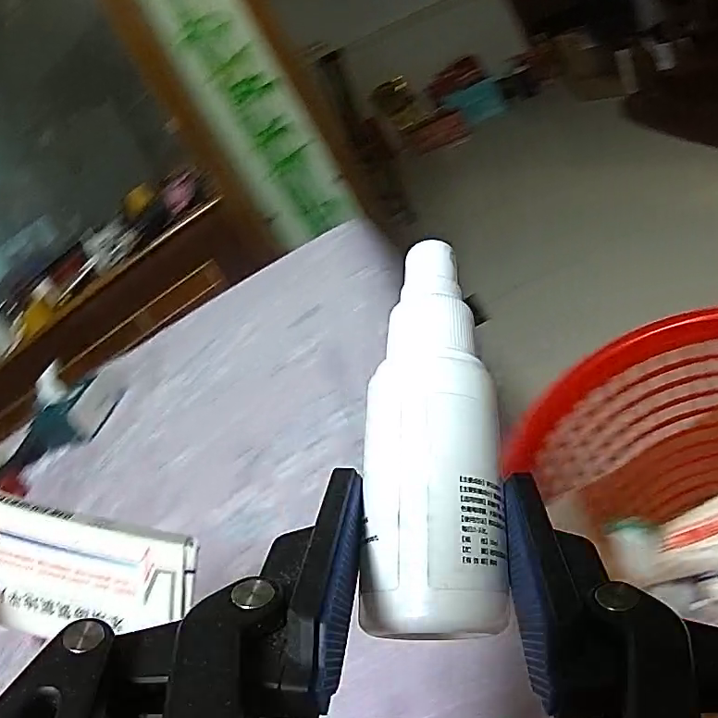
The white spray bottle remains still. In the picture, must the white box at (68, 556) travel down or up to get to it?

up

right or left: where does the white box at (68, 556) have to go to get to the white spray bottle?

right

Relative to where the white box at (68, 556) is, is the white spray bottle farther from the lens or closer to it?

closer

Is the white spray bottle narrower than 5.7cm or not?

Yes.

